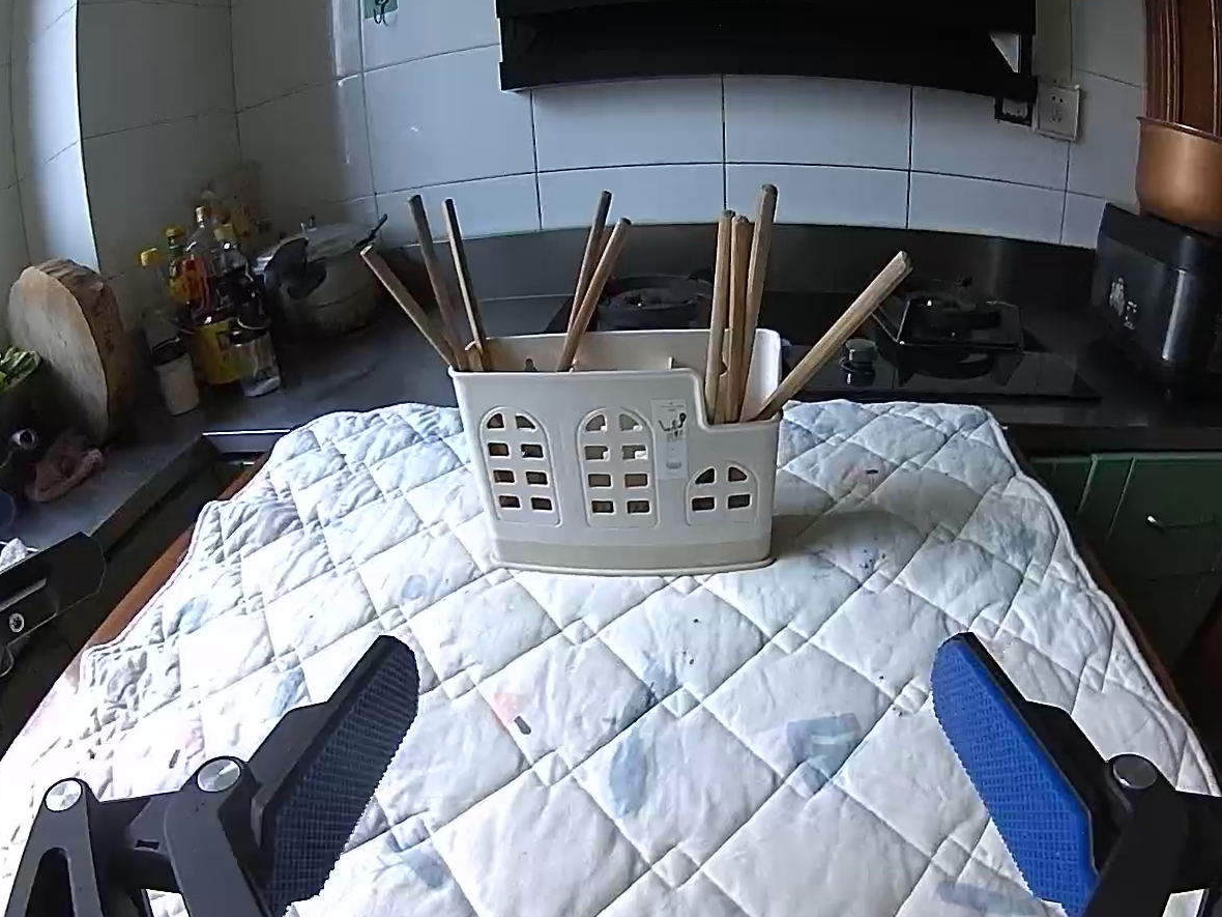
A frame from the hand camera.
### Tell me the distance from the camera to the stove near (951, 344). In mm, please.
816

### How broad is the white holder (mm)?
188

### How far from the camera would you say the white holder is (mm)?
380

